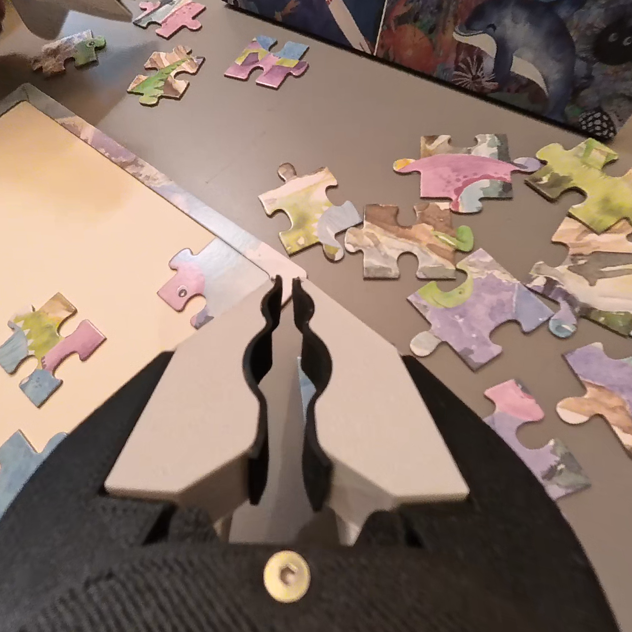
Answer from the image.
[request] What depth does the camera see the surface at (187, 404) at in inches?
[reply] Around 3.1 inches.
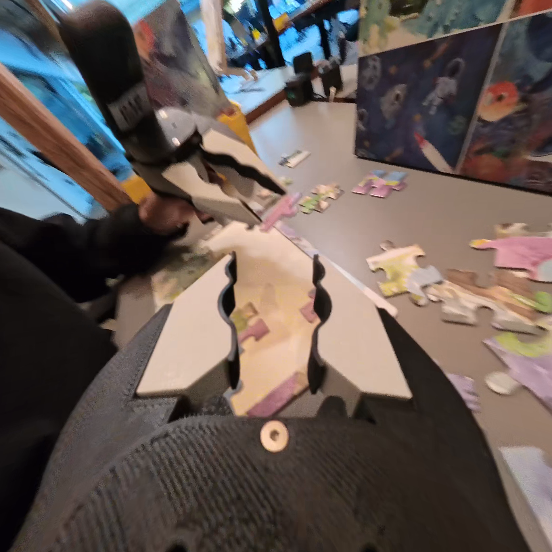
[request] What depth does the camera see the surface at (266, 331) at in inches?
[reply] Around 8.8 inches.
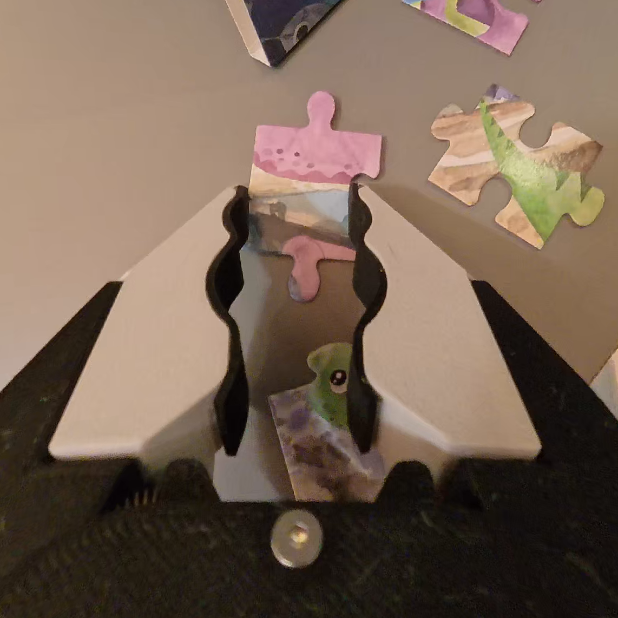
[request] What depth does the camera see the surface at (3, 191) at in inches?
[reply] Around 6.0 inches.
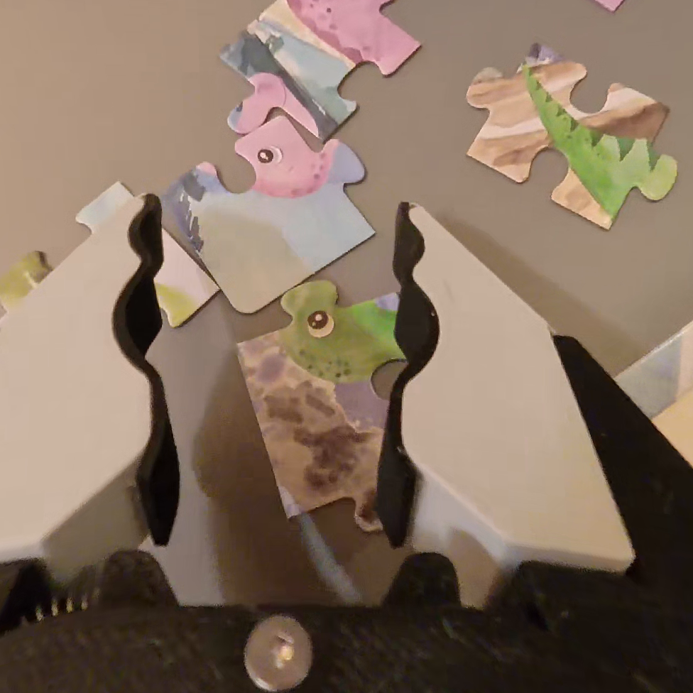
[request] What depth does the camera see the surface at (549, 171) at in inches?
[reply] Around 6.7 inches.
